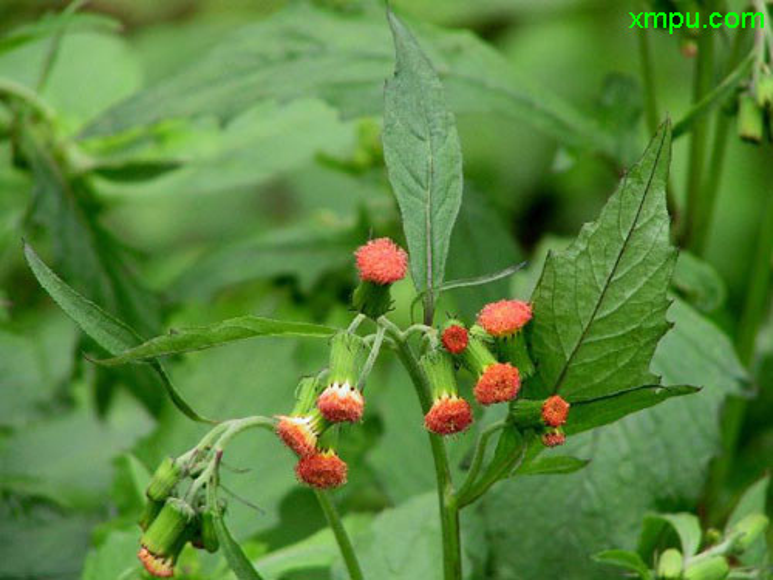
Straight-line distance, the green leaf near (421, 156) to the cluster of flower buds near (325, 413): 4 centimeters.
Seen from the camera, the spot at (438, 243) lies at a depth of 27 centimeters.
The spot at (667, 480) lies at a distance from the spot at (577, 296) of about 8 centimeters.
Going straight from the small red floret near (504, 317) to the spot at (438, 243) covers 2 centimeters.
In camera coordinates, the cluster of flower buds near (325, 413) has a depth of 25 centimeters.
